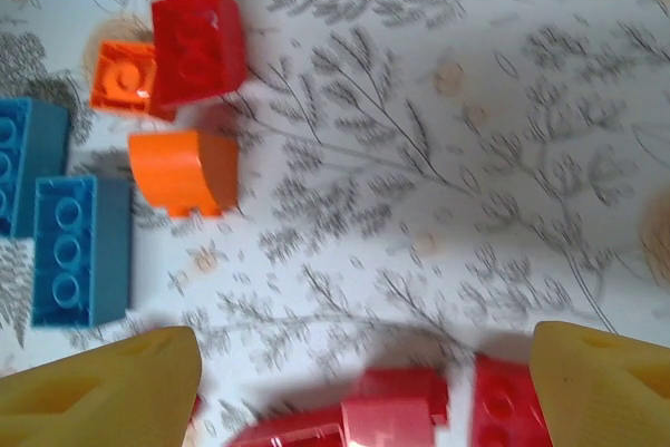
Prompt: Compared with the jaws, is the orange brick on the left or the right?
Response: left

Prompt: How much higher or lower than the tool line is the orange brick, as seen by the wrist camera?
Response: 0.4cm up

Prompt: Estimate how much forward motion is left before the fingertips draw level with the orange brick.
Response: 8.3cm

